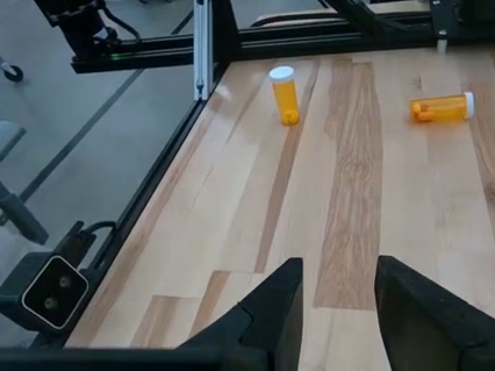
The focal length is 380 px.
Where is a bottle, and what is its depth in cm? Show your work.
Location: (443, 108)
Edge pixels: (410, 113), (474, 104)
Apparent size = √((474 − 410)² + (113 − 104)²) = 65 px
True size ≈ 6.5 cm
Depth = focal length × true size / apparent size = 380 × 6.5 / 65 = 38.0 cm
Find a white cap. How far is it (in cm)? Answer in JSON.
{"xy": [282, 73], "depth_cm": 40.4}
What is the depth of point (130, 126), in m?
2.083
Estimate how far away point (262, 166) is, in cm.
39.9
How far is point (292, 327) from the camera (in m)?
0.078
